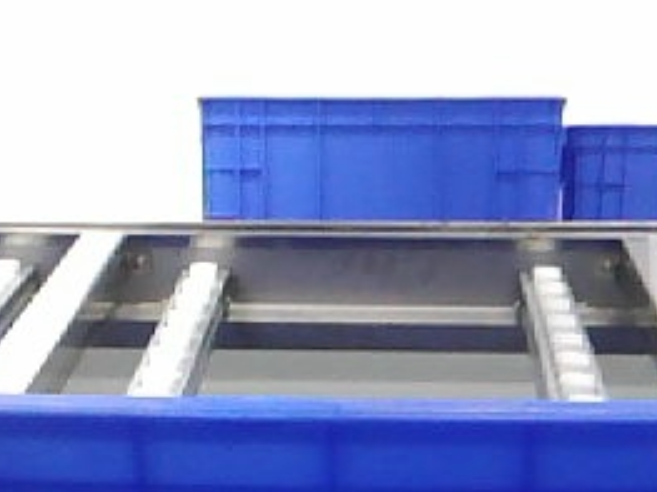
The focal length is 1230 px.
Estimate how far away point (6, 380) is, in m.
0.822
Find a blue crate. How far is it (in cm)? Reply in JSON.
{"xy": [286, 161], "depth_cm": 149.0}
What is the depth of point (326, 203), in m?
1.501
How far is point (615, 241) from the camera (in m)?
1.100
